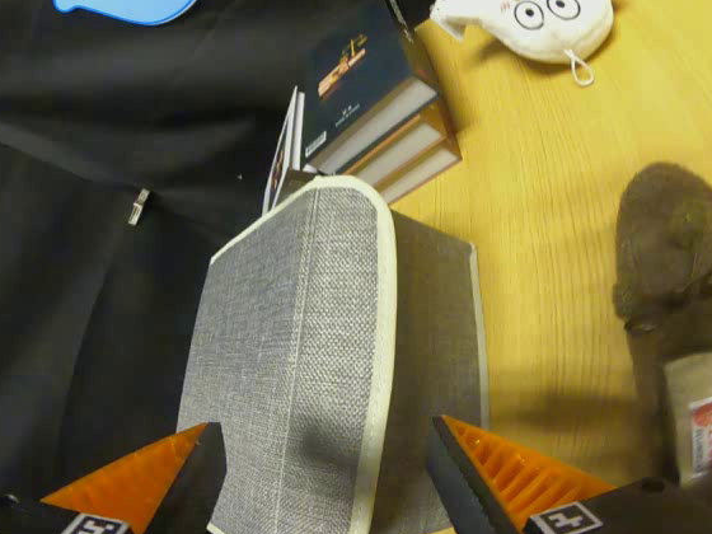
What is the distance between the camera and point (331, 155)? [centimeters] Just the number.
40.9
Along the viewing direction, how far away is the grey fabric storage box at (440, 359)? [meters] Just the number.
0.271
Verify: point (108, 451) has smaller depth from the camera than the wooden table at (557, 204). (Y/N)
N
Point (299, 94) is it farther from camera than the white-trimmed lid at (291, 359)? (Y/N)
Y
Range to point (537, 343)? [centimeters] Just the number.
29.7
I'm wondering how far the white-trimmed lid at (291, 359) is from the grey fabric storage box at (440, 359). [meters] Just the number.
0.107
